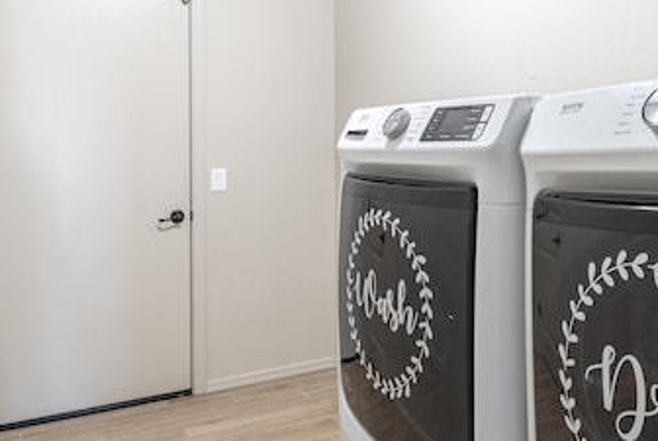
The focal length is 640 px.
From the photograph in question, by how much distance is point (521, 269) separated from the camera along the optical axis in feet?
3.25

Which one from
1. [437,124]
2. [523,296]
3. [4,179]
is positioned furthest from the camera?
[4,179]

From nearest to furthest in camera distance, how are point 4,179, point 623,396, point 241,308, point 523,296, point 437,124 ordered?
point 623,396, point 523,296, point 437,124, point 4,179, point 241,308

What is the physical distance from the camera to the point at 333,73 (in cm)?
381

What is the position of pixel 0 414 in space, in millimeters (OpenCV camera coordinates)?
(-1544, 919, 3113)

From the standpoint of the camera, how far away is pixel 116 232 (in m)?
3.30

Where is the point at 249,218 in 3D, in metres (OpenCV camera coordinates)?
(-0.44, -0.01, 3.64)

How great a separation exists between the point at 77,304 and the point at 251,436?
109cm

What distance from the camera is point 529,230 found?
0.94m

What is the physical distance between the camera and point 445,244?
1.10 meters

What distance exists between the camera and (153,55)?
3.33 metres

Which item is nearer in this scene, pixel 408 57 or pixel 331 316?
pixel 408 57

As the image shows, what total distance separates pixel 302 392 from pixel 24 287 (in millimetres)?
1510

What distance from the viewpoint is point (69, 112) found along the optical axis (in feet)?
10.4

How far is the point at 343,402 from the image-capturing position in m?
1.51

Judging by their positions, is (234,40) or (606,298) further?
(234,40)

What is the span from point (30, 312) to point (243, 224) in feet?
3.76

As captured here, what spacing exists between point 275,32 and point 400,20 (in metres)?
0.82

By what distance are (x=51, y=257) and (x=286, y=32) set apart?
68.7 inches

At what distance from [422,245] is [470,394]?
0.89ft

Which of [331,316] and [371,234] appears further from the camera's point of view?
[331,316]

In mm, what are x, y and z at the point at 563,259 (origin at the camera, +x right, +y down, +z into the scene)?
(322, 54, 860)

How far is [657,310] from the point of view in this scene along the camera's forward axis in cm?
72
